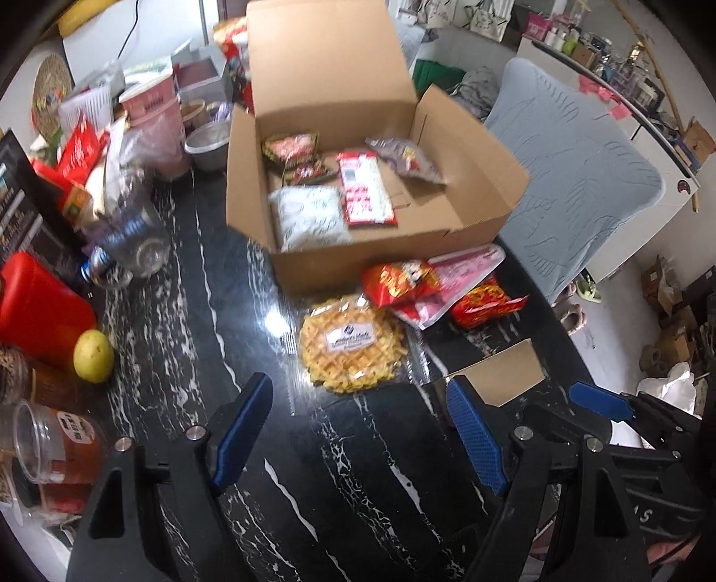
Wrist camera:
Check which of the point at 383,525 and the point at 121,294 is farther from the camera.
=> the point at 121,294
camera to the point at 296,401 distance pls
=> approx. 22.6cm
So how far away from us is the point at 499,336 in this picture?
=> approx. 26.5cm
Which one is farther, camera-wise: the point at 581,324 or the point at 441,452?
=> the point at 581,324
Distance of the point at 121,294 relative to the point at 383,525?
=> approx. 38.7cm
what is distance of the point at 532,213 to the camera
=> approx. 49.3cm
